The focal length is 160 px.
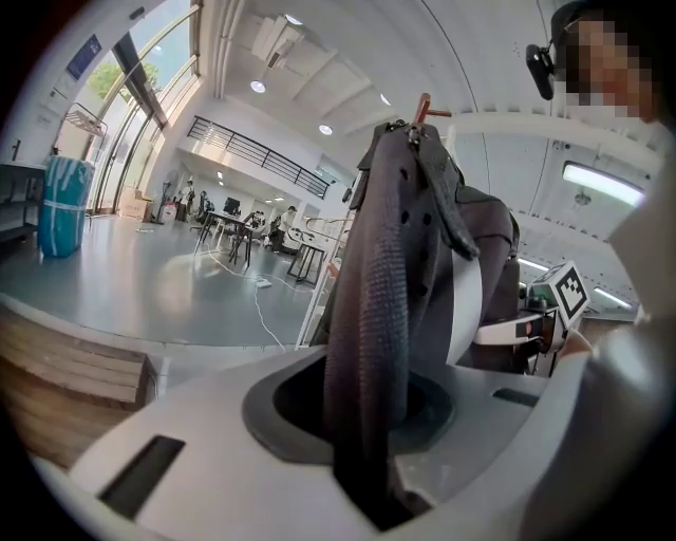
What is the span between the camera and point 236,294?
1596mm

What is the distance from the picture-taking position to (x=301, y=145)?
5.42 m

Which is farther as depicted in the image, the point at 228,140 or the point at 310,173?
the point at 310,173

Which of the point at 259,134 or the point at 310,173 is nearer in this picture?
the point at 259,134

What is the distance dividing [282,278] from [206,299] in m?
1.51

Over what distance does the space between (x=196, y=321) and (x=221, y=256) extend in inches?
82.29

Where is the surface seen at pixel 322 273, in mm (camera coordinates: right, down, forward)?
(-128, 29, 1110)

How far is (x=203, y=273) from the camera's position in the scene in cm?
169.9

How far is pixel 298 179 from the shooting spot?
583.9 centimetres

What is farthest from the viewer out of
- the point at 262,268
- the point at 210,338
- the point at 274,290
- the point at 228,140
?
the point at 228,140

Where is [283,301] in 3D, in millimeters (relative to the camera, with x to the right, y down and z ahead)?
(-717, 410, 1904)

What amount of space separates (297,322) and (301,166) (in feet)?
21.27

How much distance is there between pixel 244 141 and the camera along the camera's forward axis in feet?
14.09

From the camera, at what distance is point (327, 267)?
1.10m

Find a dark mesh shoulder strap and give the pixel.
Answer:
(373, 348)

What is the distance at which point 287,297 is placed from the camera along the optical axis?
2076 mm

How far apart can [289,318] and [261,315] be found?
292mm

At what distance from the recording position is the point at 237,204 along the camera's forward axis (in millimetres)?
4067
